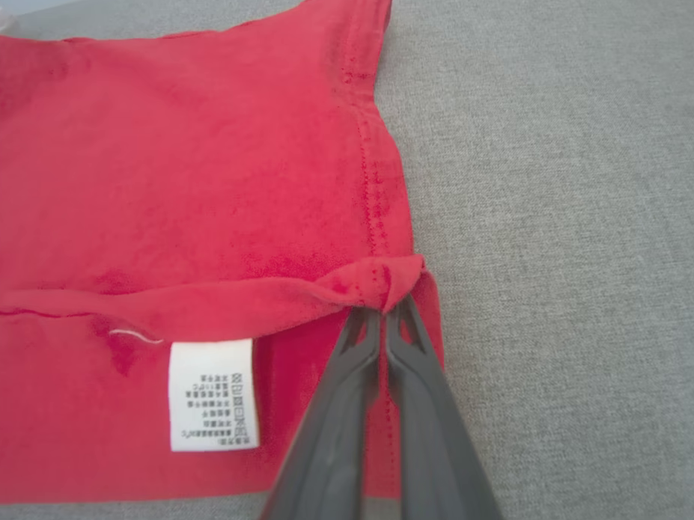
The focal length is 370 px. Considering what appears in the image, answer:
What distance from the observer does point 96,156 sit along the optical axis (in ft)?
0.658

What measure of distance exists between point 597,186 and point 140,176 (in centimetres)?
20.8

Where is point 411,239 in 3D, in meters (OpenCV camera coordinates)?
(0.026, -0.008, 0.144)

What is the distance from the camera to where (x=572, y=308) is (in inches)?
4.90

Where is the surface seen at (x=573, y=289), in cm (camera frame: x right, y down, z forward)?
(8.6, 1.1, 12.7)

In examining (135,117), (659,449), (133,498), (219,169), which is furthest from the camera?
(135,117)

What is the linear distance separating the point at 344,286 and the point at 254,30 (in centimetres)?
18.5

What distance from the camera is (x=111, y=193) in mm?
187

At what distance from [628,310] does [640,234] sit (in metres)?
0.034

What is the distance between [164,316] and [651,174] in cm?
20.7

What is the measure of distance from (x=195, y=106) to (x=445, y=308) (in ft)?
0.539

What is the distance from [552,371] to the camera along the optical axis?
117mm

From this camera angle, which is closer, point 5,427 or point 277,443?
point 277,443

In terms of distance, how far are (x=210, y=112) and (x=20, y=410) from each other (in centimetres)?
15.2

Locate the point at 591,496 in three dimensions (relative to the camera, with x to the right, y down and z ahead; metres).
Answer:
(0.077, 0.076, 0.100)

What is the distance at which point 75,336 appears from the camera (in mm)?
153

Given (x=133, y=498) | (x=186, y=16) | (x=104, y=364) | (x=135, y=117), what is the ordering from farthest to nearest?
(x=186, y=16) → (x=135, y=117) → (x=104, y=364) → (x=133, y=498)

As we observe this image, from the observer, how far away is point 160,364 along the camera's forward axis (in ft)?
0.463

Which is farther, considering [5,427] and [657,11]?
[657,11]

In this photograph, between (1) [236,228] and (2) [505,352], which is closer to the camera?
(2) [505,352]

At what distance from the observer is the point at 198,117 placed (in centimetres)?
19.9

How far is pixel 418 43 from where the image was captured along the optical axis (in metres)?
0.206

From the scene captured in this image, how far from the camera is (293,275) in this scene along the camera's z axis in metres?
0.148
